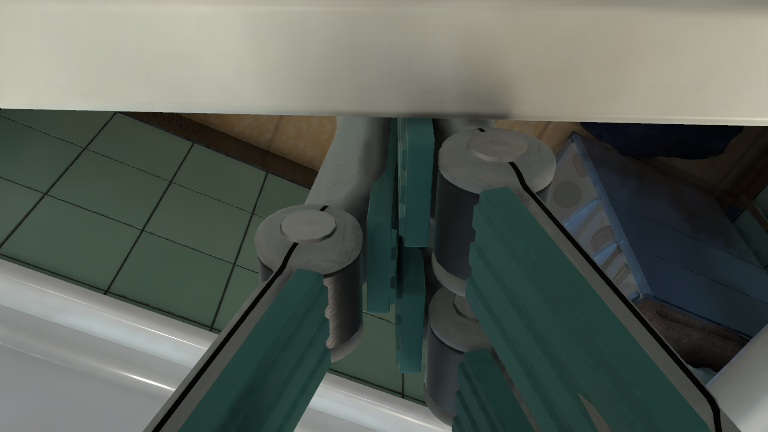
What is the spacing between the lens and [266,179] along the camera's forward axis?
134.6 cm

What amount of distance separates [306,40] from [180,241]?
1.060 m

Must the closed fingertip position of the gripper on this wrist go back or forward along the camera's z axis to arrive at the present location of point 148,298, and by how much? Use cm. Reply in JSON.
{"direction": "forward", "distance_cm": 84.7}

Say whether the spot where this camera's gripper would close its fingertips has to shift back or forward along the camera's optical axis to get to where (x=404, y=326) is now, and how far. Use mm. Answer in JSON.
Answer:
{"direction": "back", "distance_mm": 21}

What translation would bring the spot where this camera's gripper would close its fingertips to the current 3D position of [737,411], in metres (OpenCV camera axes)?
(0.304, 0.179, 0.467)

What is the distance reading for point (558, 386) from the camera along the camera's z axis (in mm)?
66

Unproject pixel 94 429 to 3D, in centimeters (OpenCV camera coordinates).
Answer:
(-60.6, 44.7, 144.0)

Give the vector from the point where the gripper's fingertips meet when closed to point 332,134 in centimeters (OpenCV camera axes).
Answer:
(-10.8, -15.7, 127.2)

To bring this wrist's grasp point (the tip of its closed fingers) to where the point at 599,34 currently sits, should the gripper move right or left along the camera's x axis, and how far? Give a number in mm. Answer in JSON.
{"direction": "right", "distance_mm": 24}

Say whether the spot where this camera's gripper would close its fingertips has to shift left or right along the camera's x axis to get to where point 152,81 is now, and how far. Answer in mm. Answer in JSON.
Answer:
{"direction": "left", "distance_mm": 34}

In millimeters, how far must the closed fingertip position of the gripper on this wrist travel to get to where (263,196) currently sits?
1189

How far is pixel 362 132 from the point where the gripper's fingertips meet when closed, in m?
0.013

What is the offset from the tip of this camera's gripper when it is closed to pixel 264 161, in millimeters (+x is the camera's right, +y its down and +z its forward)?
(-244, -101, 1257)

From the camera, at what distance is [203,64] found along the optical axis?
91 mm

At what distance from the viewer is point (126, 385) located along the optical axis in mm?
1519

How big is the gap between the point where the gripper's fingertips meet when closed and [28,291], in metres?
0.898

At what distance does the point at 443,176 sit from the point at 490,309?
0.018 m

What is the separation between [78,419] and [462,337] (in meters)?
1.548

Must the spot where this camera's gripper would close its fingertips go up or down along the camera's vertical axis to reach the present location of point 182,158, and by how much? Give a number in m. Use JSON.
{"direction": "up", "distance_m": 0.098}

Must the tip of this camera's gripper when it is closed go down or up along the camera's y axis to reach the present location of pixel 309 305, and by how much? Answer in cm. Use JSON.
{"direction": "down", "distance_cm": 2.0}
